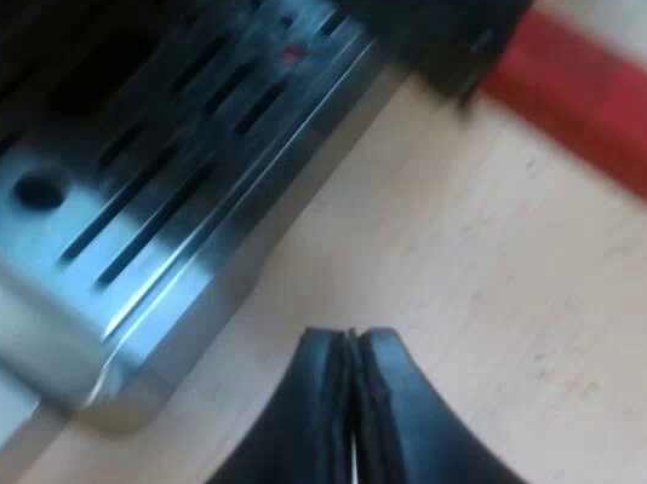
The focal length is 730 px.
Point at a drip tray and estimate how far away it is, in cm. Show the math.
Location: (122, 144)
Edges: (17, 19), (285, 227)
Apparent span = √((285 - 17)² + (227 - 19)²) = 339 px
Real span ≈ 13.3 cm
Depth = focal length × real span / apparent span = 730 × 13.3 / 339 = 28.6 cm
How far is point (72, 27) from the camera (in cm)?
29.4
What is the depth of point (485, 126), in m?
0.368
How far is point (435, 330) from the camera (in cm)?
32.4
